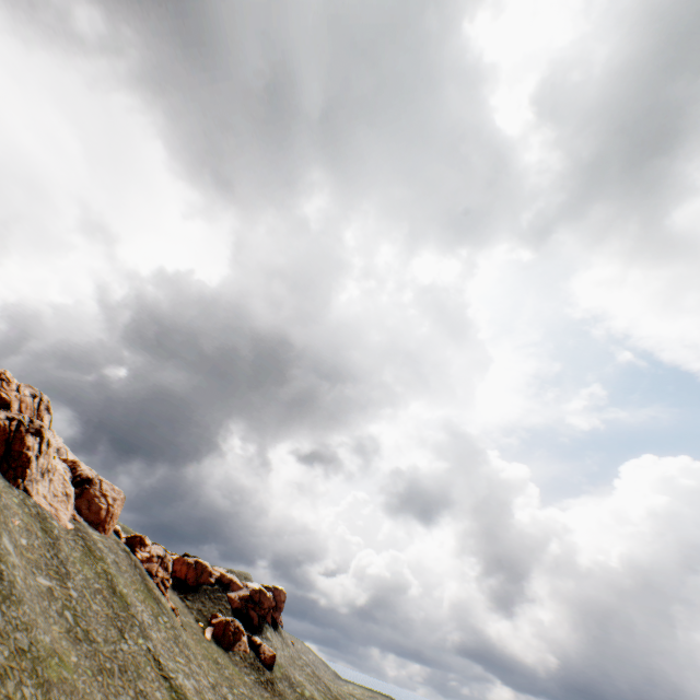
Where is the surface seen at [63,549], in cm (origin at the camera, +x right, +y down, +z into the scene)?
(-2965, 2069, 3628)

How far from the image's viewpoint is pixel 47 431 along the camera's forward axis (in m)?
44.2

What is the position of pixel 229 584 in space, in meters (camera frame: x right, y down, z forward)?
(-24.13, 46.84, 69.88)

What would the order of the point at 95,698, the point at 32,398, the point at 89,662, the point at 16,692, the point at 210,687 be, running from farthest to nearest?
the point at 32,398, the point at 210,687, the point at 89,662, the point at 95,698, the point at 16,692

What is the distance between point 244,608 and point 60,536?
137ft

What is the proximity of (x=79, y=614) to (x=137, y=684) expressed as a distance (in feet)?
25.7

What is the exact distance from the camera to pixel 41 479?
41.5 m

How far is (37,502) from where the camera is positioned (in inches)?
1542

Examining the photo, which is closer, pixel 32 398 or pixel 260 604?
pixel 32 398

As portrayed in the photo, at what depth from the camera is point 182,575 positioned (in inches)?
2608

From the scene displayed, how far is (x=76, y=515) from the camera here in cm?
4469

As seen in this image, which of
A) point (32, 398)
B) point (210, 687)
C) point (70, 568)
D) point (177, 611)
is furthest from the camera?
point (32, 398)

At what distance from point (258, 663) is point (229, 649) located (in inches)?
213

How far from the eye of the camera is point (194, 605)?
61188 millimetres

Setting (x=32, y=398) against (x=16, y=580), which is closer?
(x=16, y=580)

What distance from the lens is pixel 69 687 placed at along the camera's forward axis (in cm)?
2373

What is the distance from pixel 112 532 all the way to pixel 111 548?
8877 mm

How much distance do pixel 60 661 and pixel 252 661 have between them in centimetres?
4283

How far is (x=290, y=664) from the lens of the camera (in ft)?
222

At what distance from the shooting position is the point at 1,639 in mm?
21344

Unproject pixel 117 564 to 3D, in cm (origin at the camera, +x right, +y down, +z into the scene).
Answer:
(-2901, 2683, 4369)

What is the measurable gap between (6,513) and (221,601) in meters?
47.2

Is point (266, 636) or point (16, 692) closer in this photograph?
point (16, 692)
